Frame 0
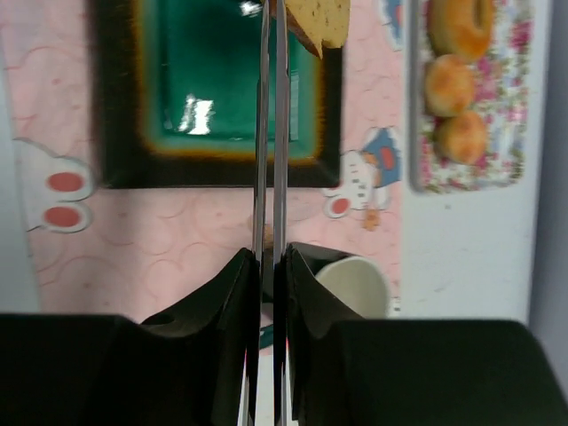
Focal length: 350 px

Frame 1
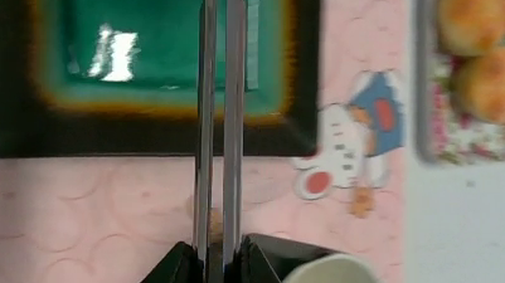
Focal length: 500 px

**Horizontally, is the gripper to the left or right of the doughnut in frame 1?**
left

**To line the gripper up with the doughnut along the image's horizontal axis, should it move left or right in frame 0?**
right

